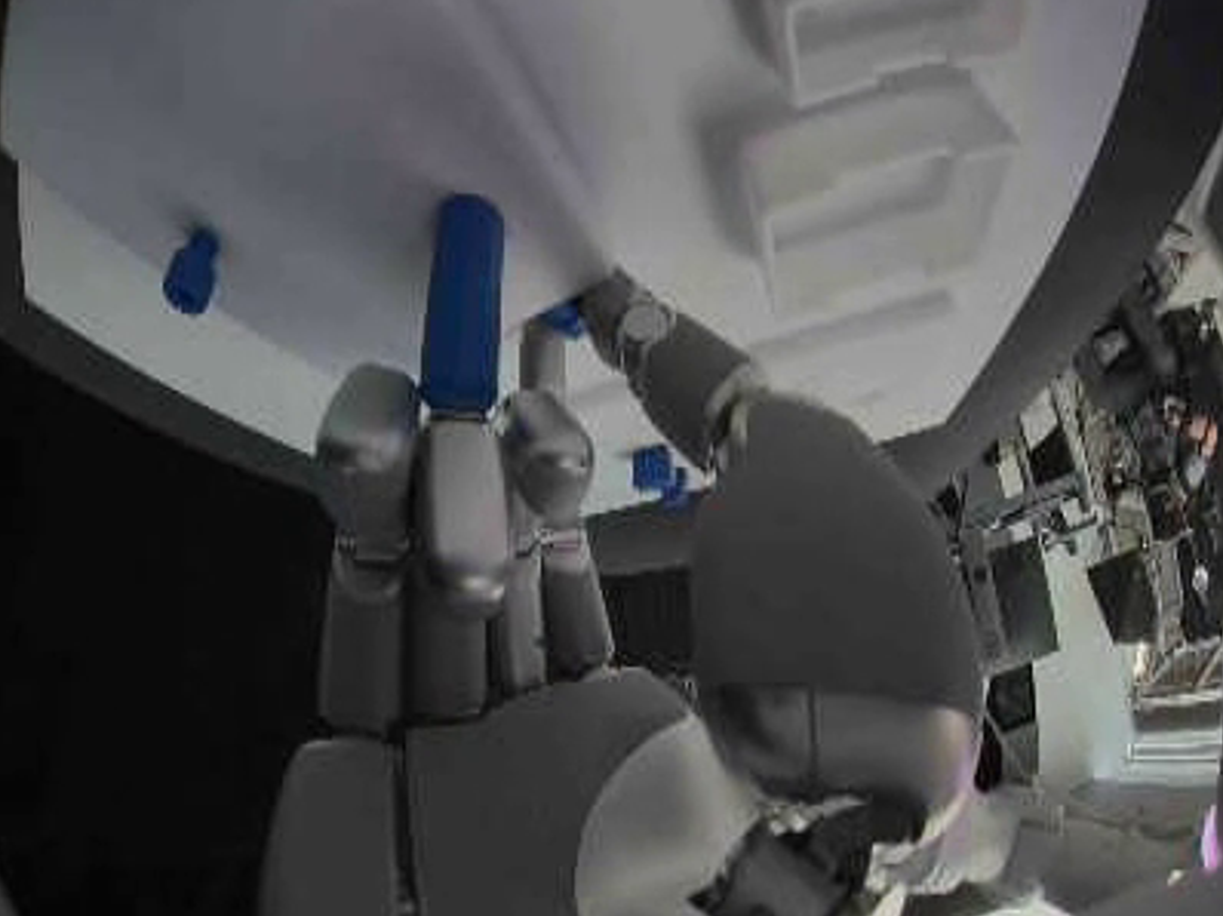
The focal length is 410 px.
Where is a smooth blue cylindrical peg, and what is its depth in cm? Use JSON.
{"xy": [465, 302], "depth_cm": 7.8}
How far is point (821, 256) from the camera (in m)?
0.114
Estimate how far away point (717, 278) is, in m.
0.132
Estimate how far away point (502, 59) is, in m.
0.068
